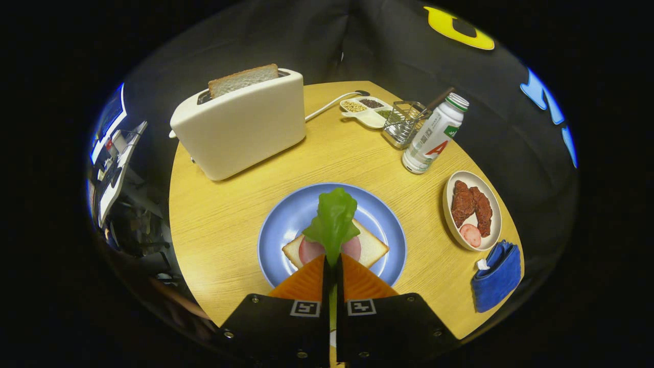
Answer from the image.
- Locate a blue plate and estimate the distance from the camera (mm).
- (286, 220), 232 mm
- checking depth order, the counter at (219, 214) or the surface at (319, 77) nearer the camera?
- the counter at (219, 214)
- Where in the image do you see a bottle, and how far from the camera (in mm)?
- (434, 134), 224 mm
